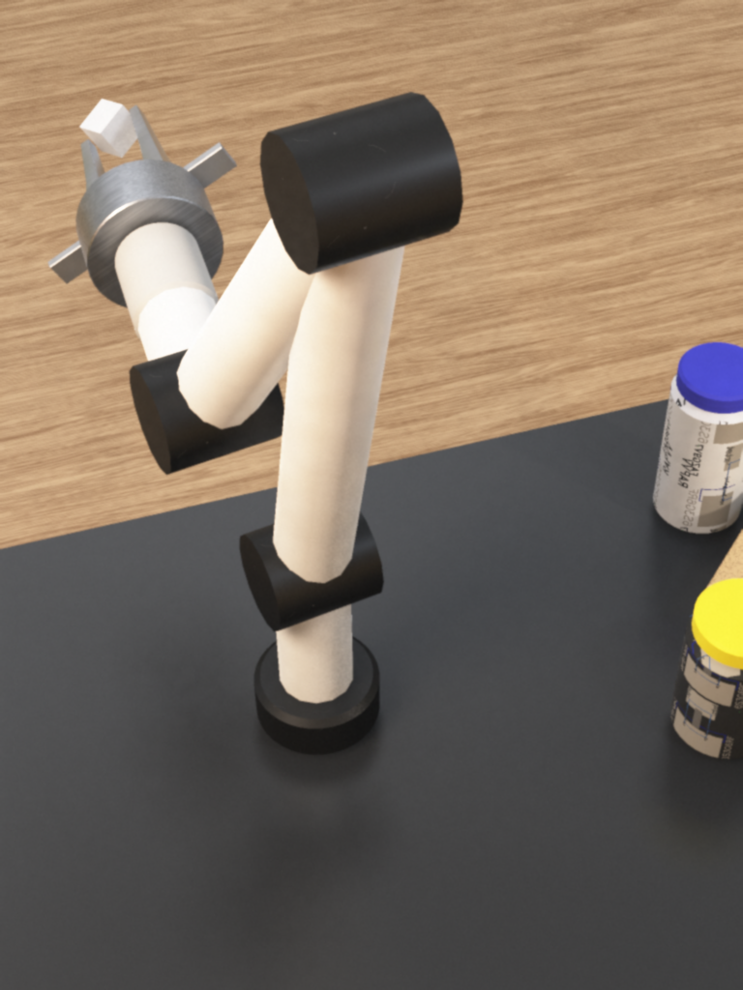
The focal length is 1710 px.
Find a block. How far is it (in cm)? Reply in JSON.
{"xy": [110, 128], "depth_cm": 105.8}
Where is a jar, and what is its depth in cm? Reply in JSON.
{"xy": [703, 441], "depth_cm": 109.7}
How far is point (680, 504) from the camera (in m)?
1.145
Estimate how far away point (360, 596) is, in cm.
96.4
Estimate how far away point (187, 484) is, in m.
2.181
